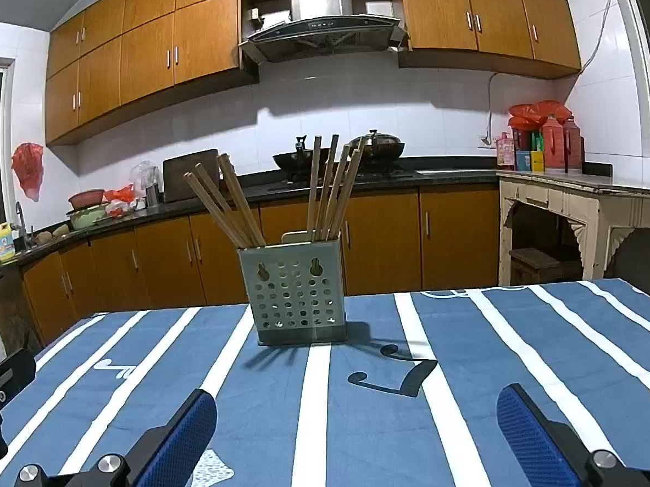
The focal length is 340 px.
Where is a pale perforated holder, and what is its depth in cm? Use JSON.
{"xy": [292, 279], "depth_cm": 42.7}
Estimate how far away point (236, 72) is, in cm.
150.3
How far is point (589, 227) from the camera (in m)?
0.807
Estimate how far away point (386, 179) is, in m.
1.547
